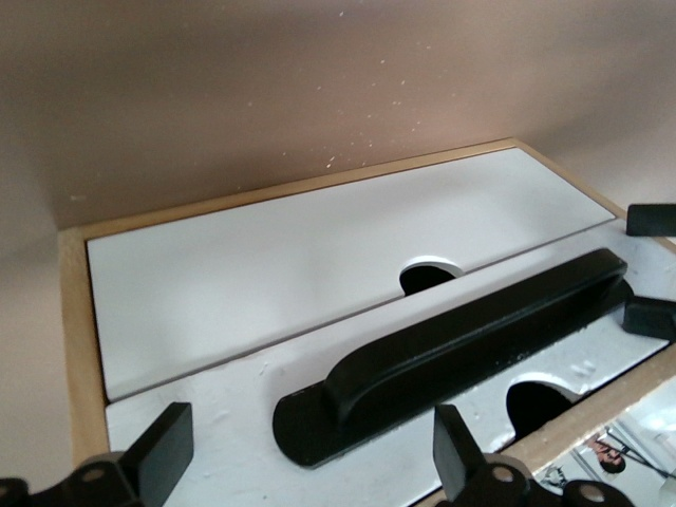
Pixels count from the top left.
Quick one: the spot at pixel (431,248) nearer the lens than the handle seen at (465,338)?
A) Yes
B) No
B
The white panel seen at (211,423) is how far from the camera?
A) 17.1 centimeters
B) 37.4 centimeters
A
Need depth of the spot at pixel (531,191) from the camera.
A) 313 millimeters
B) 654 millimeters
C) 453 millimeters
A
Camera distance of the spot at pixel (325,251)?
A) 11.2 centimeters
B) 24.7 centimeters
B
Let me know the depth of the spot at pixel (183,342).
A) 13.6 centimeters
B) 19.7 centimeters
B
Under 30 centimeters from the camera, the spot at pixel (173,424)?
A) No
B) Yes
B
